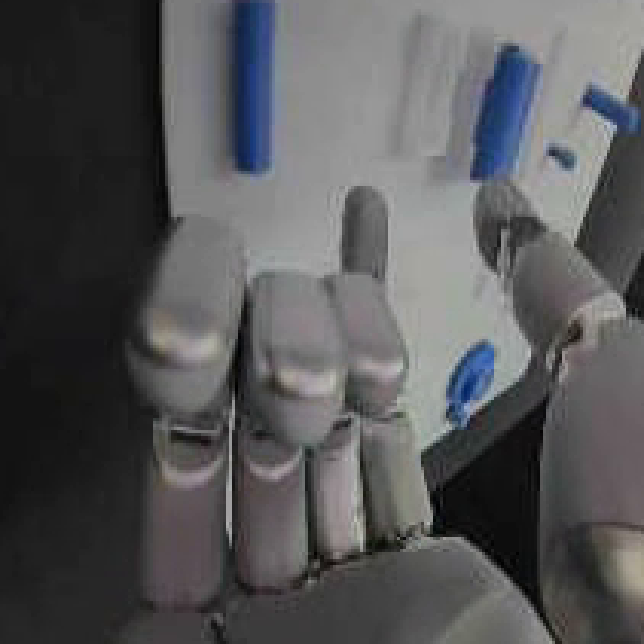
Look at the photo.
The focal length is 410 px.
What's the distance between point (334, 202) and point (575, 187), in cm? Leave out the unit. 26.1
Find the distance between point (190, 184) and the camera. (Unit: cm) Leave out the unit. 15.8
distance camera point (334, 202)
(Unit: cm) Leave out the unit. 20.0
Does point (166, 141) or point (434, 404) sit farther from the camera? point (434, 404)
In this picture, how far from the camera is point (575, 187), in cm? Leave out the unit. 32.1
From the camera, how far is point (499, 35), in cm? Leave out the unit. 19.2
